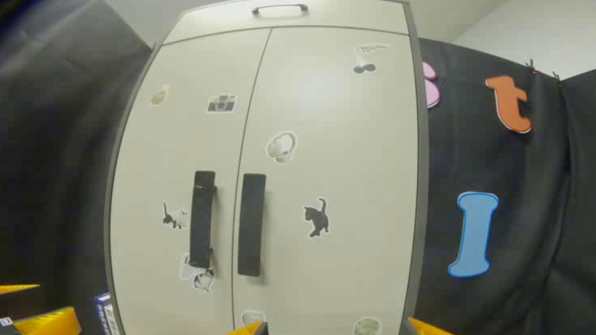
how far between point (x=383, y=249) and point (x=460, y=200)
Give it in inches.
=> about 19.9 in
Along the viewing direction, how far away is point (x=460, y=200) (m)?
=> about 0.662 m
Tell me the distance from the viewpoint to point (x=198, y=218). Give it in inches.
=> about 12.6 in
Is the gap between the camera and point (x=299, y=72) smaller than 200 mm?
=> nope
